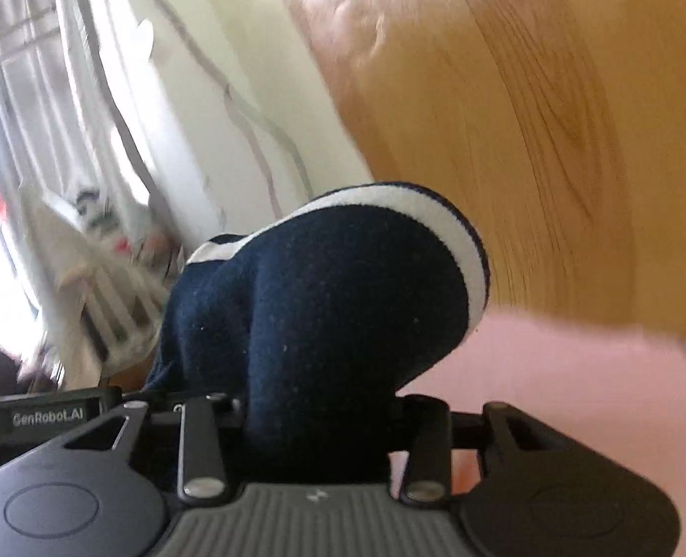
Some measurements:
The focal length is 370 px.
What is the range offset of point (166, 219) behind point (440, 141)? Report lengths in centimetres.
55
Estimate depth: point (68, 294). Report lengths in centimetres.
52
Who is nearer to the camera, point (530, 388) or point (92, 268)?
point (530, 388)
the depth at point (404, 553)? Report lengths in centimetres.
4
